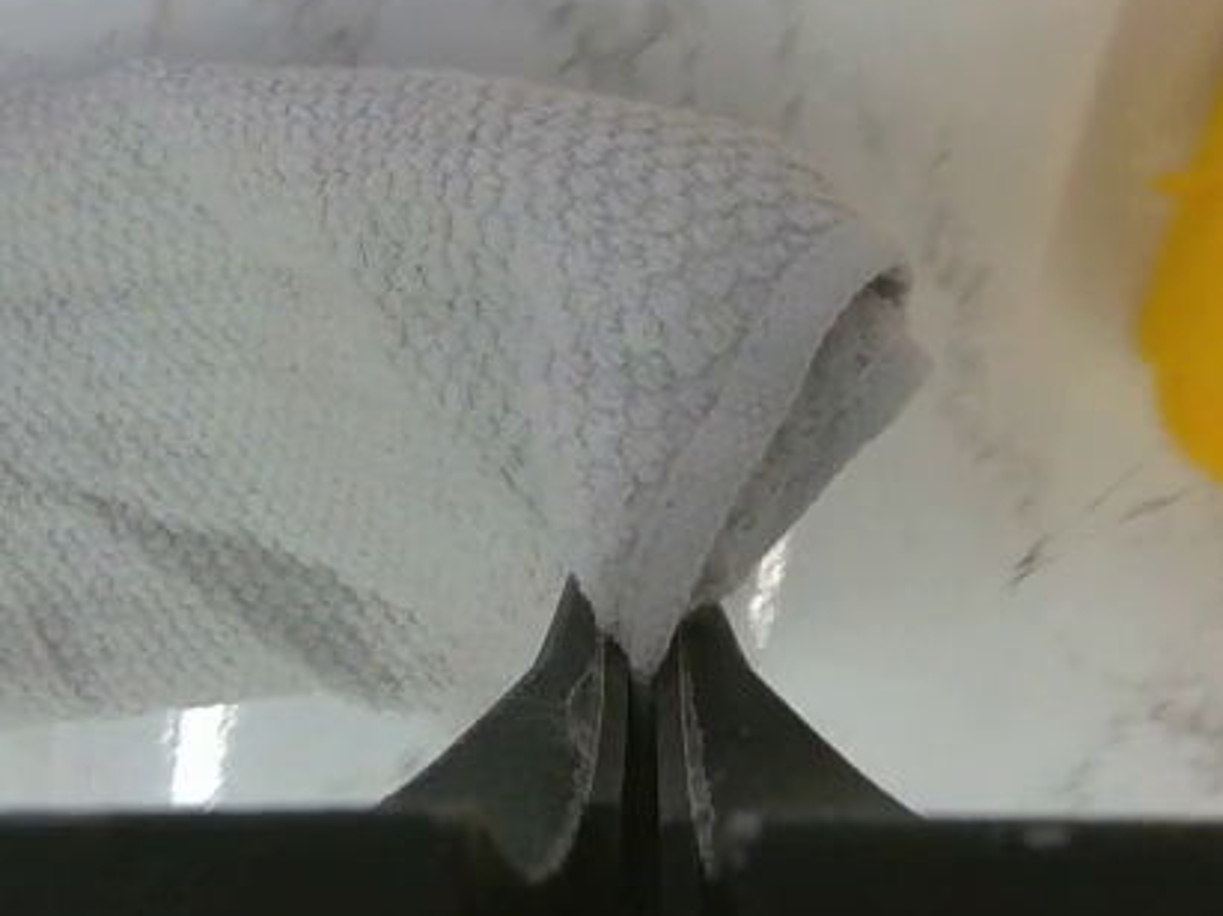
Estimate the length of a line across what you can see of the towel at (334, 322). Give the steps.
Actual size ≈ 12.1 cm
Endpoints: (328, 71), (343, 692)
Apparent size = √((343 - 328)² + (692 - 71)²) = 621 px
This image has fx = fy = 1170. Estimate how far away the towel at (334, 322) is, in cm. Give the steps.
Depth = focal length × actual size / apparent size = 1170 × 12.1 / 621 = 22.8 cm
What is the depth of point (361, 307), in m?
0.204
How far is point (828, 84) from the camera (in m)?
0.236
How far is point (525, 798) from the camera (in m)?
0.080
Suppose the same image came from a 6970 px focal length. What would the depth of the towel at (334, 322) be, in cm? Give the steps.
Depth = focal length × actual size / apparent size = 6970 × 12.1 / 621 = 135.8 cm
